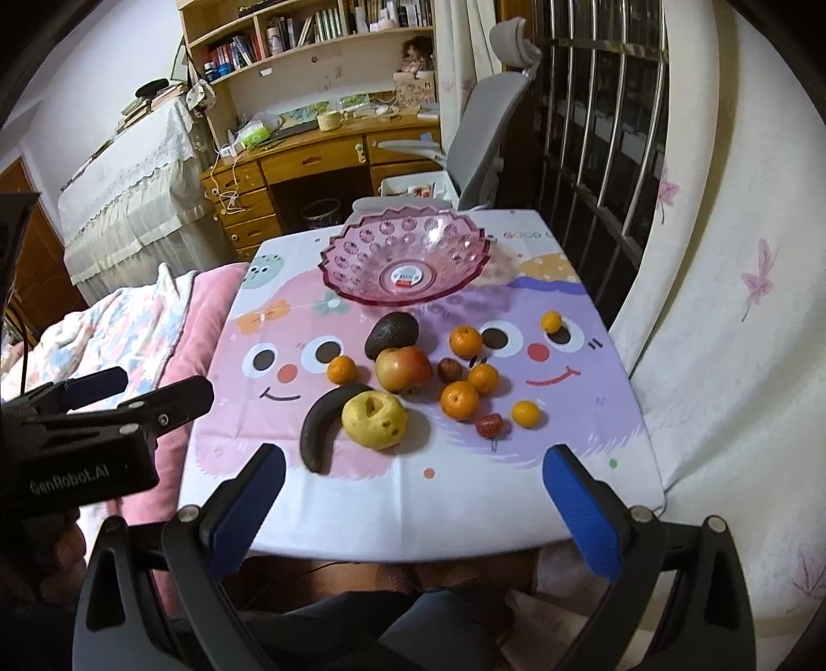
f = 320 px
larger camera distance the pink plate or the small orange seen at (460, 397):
the pink plate
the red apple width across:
65 millimetres
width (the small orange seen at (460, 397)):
45 millimetres
